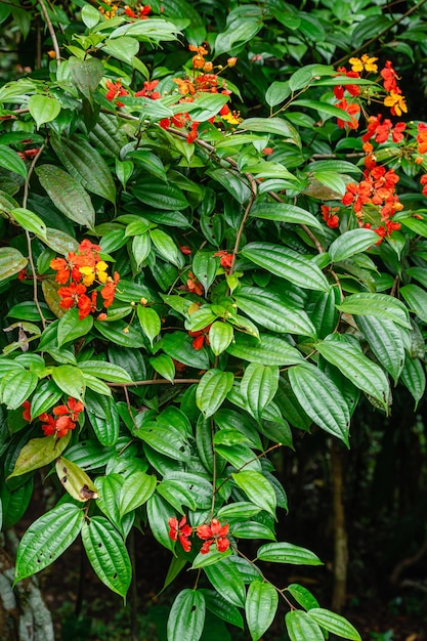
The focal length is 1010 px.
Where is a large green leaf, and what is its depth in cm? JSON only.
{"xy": [287, 265], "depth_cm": 127.7}
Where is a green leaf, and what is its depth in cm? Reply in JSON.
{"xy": [108, 554], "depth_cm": 114.6}
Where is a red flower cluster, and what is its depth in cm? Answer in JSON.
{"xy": [375, 196], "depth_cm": 138.0}
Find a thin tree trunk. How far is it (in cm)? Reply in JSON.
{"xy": [339, 529], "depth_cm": 232.4}
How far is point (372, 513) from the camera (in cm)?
288.3
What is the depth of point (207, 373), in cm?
122.0
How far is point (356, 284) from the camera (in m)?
1.37
